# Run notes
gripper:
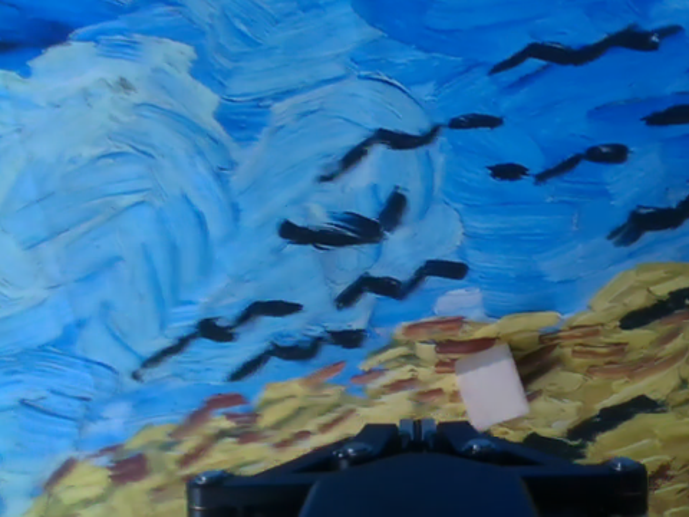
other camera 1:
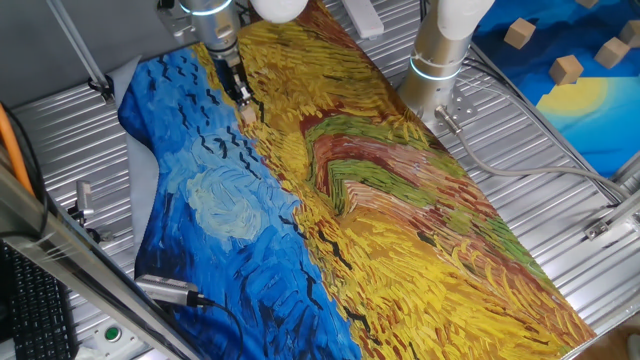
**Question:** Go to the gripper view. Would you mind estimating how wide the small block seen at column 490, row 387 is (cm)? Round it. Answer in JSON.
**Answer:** {"estimate_cm": 3}

